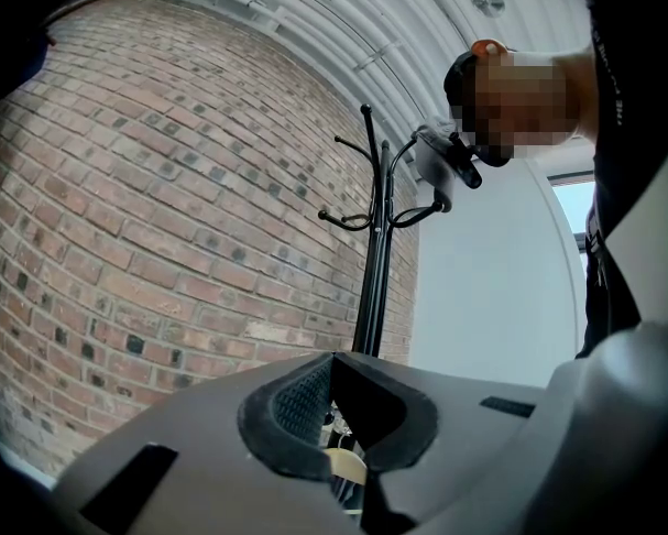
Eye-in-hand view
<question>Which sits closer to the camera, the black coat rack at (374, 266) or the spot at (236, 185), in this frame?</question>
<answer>When the black coat rack at (374, 266) and the spot at (236, 185) are compared by distance to the camera, the closer is the black coat rack at (374, 266).</answer>
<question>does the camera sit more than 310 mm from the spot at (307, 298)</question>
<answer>Yes.</answer>
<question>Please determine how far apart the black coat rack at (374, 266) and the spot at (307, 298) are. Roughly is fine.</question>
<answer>The 3D distance between the black coat rack at (374, 266) and the spot at (307, 298) comes to 299 mm.</answer>
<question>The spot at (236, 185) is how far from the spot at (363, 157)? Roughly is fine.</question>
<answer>The 3D distance between the spot at (363, 157) and the spot at (236, 185) comes to 780 mm.</answer>
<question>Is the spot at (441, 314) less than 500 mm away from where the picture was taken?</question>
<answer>No.</answer>
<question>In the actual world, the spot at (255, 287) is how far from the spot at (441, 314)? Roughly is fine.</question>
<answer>A straight line from the spot at (255, 287) to the spot at (441, 314) would be 1165 mm long.</answer>
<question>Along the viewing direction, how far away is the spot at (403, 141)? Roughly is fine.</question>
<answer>From where the picture was taken, the spot at (403, 141) is about 1076 mm away.</answer>
